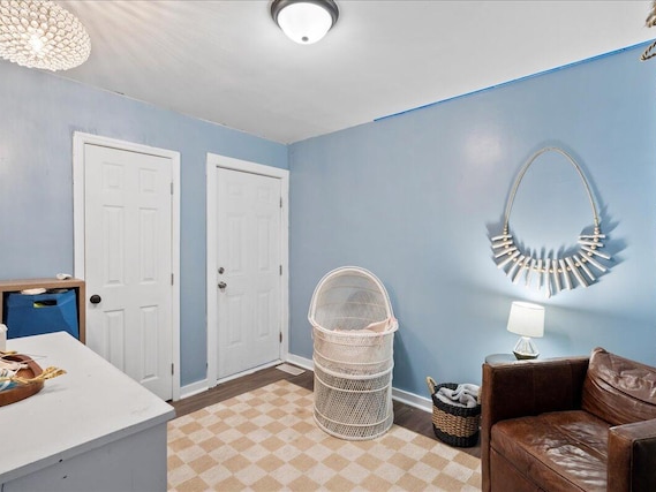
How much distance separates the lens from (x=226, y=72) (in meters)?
2.15

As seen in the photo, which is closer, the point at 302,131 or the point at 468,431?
the point at 468,431

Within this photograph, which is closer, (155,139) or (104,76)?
(104,76)

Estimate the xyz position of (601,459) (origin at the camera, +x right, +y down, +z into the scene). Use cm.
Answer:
(105, 82, 135)

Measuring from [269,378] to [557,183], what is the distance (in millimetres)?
2774

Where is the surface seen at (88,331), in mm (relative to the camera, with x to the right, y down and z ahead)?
(-1639, 583, 2418)

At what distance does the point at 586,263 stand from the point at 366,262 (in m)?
1.58

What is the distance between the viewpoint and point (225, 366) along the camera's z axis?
322cm

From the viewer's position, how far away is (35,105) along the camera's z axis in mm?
2177

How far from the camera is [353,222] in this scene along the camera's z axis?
10.4 feet

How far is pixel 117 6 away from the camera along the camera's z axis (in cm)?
155

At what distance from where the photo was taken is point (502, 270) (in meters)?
2.35

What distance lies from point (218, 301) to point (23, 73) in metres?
2.03

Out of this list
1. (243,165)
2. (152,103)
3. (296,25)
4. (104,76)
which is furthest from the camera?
(243,165)

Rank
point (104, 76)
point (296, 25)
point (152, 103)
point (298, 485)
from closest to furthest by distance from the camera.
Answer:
1. point (296, 25)
2. point (298, 485)
3. point (104, 76)
4. point (152, 103)

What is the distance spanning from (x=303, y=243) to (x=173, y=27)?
2196mm

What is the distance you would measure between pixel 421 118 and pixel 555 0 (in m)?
1.25

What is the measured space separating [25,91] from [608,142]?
3416 mm

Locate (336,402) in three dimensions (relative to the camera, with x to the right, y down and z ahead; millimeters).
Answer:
(55, 1062, 2382)

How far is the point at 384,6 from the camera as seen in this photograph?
5.05 ft

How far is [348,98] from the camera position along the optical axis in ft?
8.35

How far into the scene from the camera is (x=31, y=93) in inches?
85.1
